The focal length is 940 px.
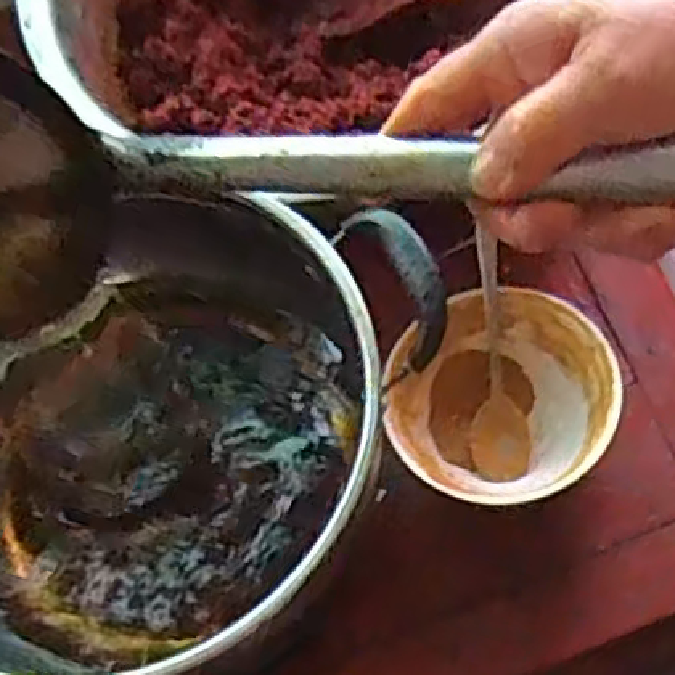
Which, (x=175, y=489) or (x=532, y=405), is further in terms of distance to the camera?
(x=532, y=405)

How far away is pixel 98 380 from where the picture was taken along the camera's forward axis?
0.52 metres

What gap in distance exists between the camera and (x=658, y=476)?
55.4 centimetres

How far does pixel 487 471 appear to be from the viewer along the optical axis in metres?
0.57

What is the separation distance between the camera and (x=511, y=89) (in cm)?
32.6

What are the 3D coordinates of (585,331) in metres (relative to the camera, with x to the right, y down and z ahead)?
(0.144, -0.003, 0.540)

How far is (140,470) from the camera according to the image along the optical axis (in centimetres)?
52.3

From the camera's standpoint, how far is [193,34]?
72.6cm

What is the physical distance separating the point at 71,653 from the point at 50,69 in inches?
13.47

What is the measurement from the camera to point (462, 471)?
570mm

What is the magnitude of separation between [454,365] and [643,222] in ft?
0.96

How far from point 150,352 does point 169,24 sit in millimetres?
295

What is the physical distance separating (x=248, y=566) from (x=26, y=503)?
0.417 ft

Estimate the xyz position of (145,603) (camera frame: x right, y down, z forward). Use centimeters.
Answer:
(-9.7, 13.9, 49.3)

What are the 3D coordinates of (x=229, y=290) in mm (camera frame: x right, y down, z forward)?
(-53, -20, 524)

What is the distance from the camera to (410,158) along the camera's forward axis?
34.5cm

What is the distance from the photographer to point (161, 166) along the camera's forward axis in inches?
16.00

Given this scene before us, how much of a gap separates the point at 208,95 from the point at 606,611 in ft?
1.38

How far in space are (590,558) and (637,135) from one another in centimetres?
31.3

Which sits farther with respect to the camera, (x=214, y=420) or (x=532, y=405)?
(x=532, y=405)
